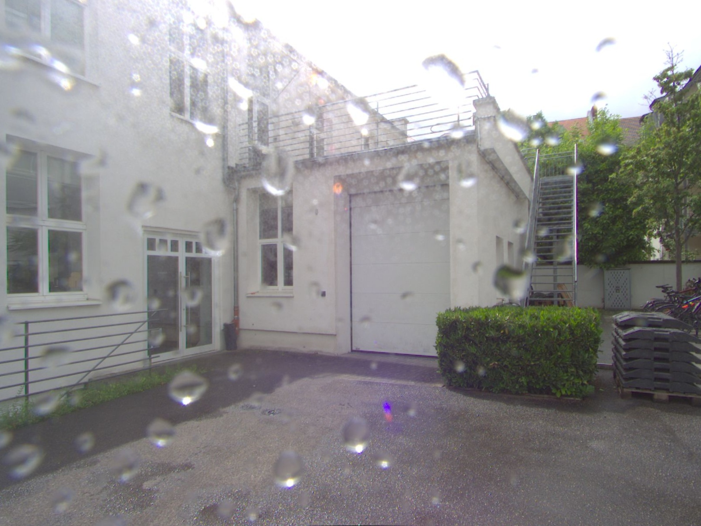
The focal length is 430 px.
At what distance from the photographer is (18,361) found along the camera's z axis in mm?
6352

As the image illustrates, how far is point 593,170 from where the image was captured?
16.5 m

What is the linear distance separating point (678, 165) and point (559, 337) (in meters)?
9.74

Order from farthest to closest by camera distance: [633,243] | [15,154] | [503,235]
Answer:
[633,243] > [503,235] > [15,154]

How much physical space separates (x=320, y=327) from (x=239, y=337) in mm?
2320

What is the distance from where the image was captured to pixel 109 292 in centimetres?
760

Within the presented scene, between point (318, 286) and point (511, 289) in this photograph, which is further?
point (511, 289)

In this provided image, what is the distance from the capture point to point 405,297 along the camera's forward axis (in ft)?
29.6

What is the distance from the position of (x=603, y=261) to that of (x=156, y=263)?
1533 cm

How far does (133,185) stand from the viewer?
26.6 ft

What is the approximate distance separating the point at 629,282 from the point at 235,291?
13.9 m

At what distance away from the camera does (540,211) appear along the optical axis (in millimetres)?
15810

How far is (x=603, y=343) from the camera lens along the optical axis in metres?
5.45

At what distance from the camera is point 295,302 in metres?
9.48

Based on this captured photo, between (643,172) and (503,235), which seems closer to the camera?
(503,235)

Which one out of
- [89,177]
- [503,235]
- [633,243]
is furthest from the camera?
[633,243]

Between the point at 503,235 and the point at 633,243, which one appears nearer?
the point at 503,235

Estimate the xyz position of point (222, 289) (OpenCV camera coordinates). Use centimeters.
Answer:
(-298, 60, 1001)

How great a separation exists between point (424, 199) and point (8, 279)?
708 cm

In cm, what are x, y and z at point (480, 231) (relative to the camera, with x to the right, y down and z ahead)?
(237, -55, 780)

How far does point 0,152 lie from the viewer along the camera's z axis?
6.27m

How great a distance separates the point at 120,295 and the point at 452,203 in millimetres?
6206

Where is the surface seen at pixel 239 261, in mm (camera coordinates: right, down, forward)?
(-2631, -26, 10212)
